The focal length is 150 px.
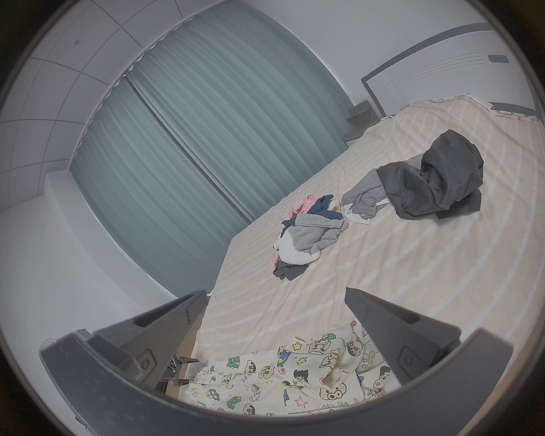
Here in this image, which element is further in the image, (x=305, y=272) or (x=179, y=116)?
(x=179, y=116)

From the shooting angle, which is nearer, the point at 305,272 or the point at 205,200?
the point at 305,272

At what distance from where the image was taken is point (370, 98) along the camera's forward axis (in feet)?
3.285

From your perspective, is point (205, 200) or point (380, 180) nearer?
point (380, 180)

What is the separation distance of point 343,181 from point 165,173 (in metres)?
1.605

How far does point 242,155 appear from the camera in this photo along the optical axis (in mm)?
1319

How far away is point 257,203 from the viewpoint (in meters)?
1.484

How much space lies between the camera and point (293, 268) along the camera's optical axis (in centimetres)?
50.4

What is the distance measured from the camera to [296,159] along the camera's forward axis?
1392 mm

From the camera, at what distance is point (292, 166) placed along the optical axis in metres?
1.411

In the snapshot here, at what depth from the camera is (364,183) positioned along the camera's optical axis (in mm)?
490

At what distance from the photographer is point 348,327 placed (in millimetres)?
246

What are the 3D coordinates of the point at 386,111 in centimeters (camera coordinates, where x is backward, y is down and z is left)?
(-94.4, -98.0, -104.7)

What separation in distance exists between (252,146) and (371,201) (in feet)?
3.886

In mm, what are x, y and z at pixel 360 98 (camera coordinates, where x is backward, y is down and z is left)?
(-1110, -1234, -912)

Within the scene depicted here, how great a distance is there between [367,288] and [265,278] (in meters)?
0.406

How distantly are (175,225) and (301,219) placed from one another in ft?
4.938

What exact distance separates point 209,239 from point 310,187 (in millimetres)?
1199

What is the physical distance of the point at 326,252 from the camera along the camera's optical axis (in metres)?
0.471

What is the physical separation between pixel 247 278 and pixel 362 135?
1443 millimetres

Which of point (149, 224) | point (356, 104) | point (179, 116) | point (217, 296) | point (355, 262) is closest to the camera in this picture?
point (355, 262)

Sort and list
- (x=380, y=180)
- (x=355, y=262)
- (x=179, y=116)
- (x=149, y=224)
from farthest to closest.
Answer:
(x=149, y=224), (x=179, y=116), (x=380, y=180), (x=355, y=262)

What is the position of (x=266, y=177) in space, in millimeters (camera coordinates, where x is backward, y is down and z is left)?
(-1414, -399, 58)
